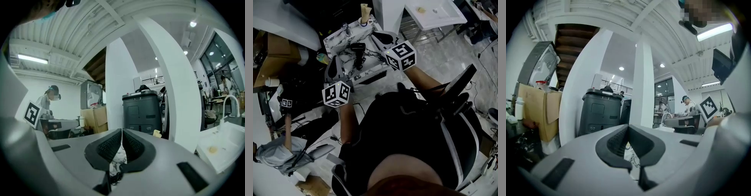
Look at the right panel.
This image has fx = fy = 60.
(1) For this image, determine the depth of the point at (610, 61). Measure in centimeters. Roughly is fine.
Solution: About 464 cm.
(2) Estimate the camera's range to the white pillar at pixel (642, 88). Measure in centimeters. Roughly is fine.
Solution: About 65 cm.
(3) Which is closest to the camera between the point at (667, 76) and the dark bin at pixel (600, 114)?
Solution: The dark bin at pixel (600, 114).
(4) Tell me the distance from the viewpoint to the point at (591, 69). Measure in centimeters. Roughly is fine.
Solution: About 108 cm.
